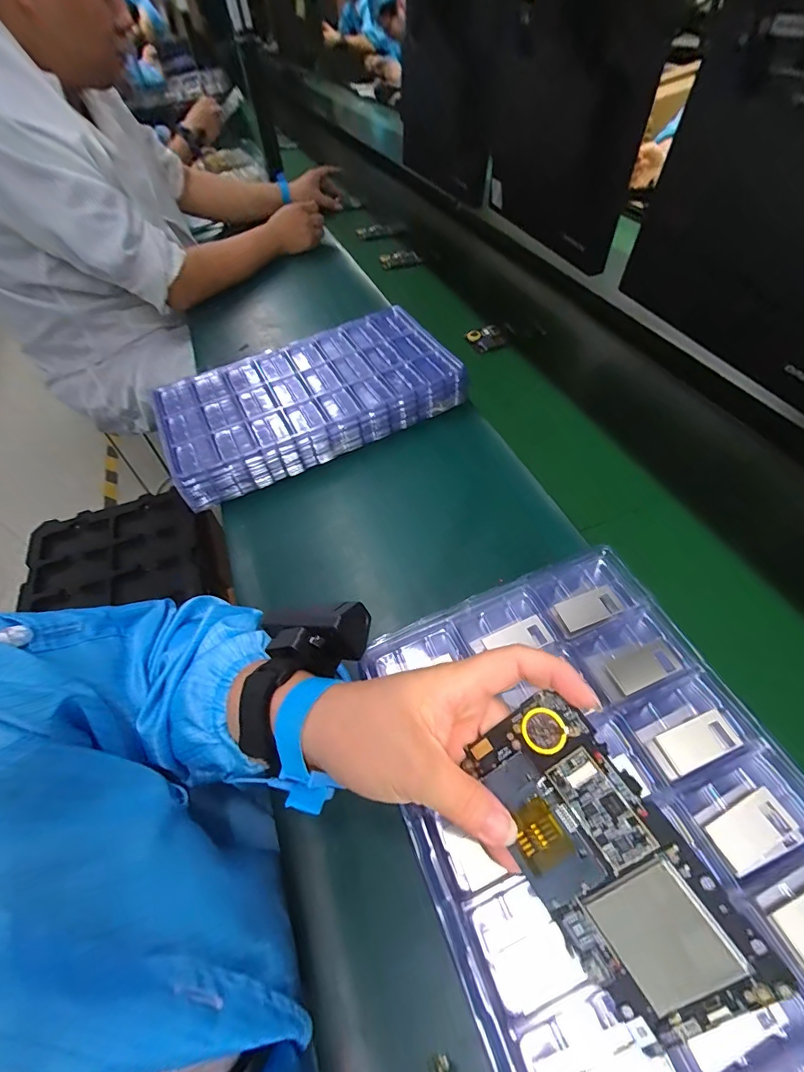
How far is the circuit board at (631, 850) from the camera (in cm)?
19.0
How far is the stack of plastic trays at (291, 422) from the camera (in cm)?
61.4
